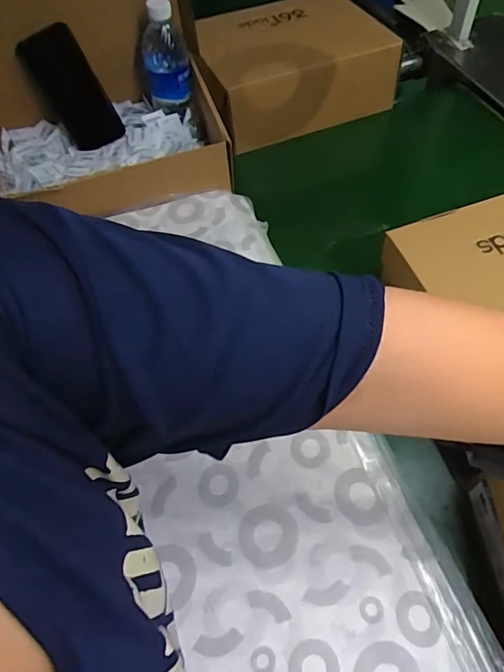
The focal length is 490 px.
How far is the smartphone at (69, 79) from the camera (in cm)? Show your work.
Edge pixels: (37, 31), (102, 147)
Physical span across the view ≈ 17.1 cm
Span in pixels = sqrt((102 - 37)^2 + (147 - 31)^2) = 133 px
Depth = focal length * physical span / span in pixels = 490 * 17.1 / 133 = 63.0 cm
